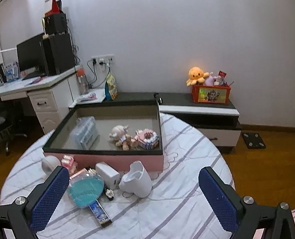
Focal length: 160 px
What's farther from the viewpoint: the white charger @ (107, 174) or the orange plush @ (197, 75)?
orange plush
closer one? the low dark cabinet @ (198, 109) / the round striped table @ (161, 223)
round striped table
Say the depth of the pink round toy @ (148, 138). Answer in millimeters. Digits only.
390
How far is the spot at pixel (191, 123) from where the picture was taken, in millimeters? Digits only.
1238
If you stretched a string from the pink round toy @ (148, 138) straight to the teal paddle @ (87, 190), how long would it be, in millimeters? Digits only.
199
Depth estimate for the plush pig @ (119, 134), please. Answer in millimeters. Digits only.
382
